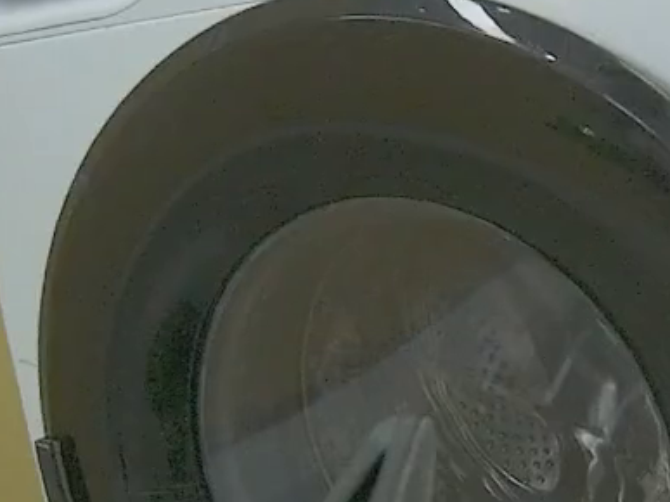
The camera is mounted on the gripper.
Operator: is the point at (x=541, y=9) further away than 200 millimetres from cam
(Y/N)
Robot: Y
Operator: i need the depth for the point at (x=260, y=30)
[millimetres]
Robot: 428 millimetres
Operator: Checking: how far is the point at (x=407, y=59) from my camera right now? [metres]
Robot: 0.385 metres
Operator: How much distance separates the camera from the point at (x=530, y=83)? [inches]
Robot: 13.9 inches
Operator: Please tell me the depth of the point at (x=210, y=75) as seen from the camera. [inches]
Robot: 17.6 inches
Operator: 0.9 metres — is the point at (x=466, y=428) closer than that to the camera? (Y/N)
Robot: Y
